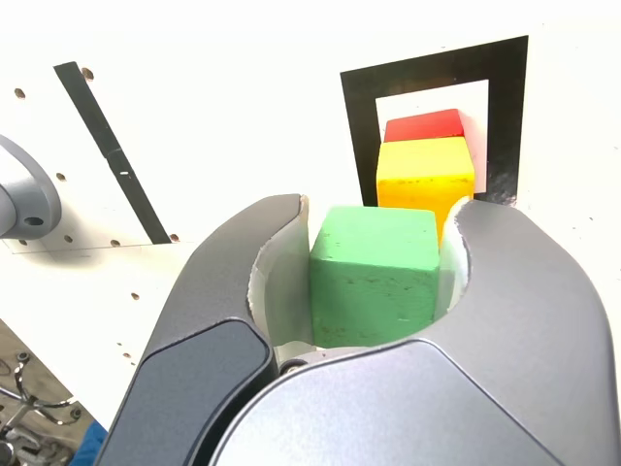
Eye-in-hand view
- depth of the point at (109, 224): 331 millimeters
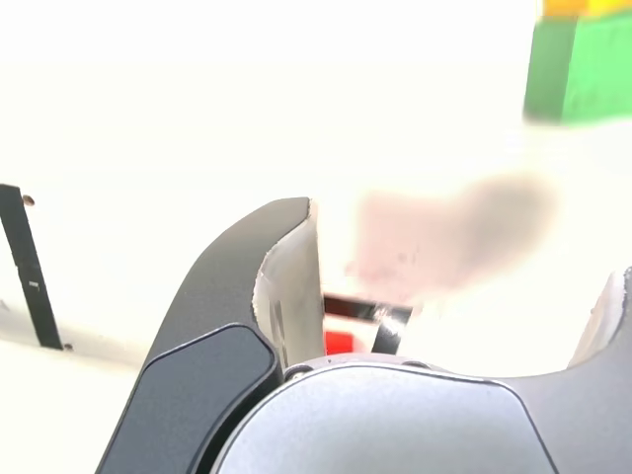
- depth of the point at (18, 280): 288 millimeters
